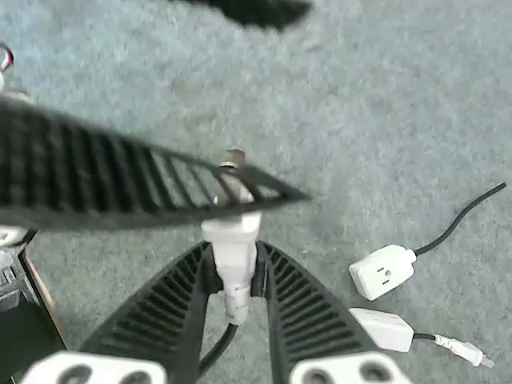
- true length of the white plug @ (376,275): 2.4 inches
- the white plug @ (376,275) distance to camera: 12.1 inches
